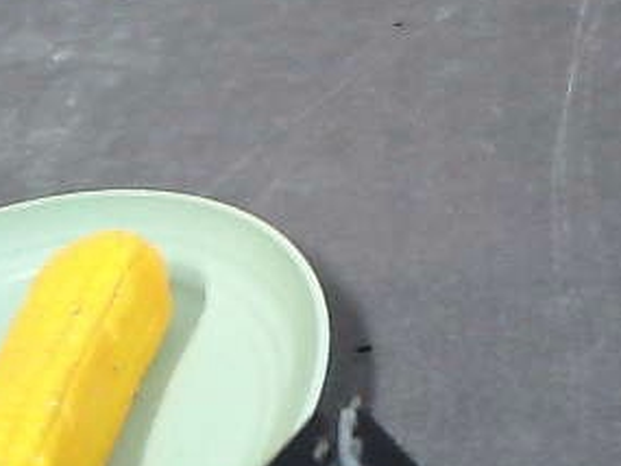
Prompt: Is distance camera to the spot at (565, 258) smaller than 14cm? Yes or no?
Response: No.

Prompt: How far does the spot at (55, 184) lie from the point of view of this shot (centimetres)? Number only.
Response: 43.7

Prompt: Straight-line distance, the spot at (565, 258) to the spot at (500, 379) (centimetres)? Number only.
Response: 6.1

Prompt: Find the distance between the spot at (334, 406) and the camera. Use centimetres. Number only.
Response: 29.6

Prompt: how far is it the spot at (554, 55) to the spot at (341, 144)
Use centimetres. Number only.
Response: 11.2

